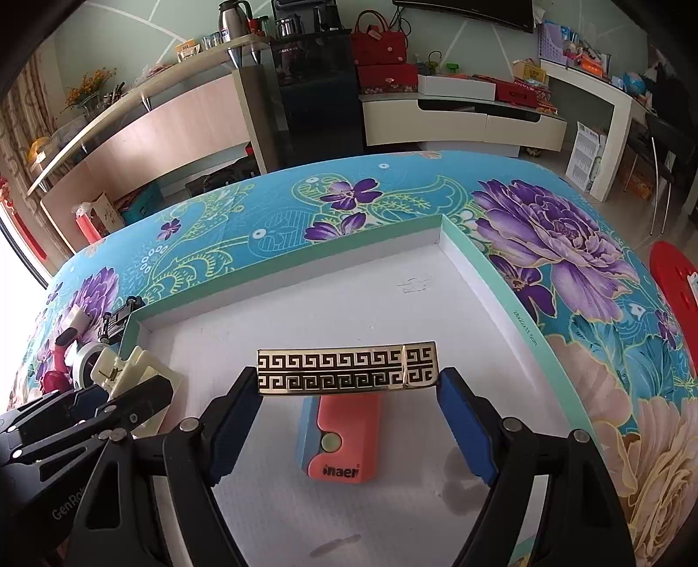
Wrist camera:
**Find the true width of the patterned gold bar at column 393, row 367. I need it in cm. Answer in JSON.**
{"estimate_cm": 1.9}

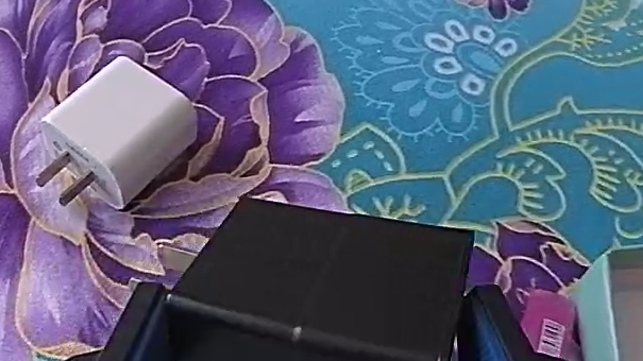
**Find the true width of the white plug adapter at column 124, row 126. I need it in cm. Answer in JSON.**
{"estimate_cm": 5.0}

